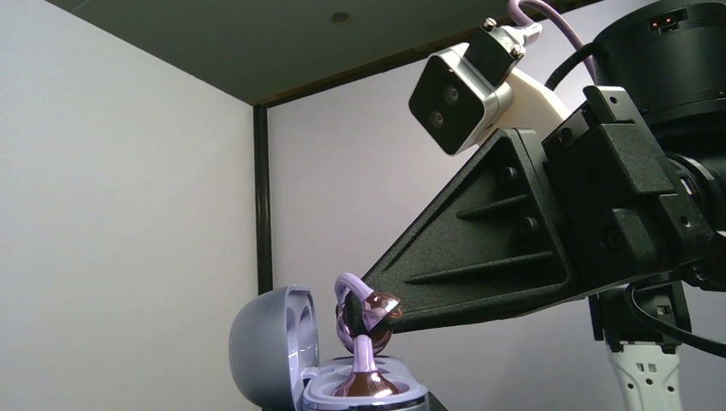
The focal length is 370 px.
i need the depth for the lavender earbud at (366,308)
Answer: 10.5 centimetres.
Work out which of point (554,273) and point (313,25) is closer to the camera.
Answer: Point (554,273).
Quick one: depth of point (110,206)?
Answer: 67.5 centimetres.
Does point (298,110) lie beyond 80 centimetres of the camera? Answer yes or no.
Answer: Yes.
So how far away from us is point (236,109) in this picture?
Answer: 100.2 centimetres.
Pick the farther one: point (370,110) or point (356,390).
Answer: Point (370,110).
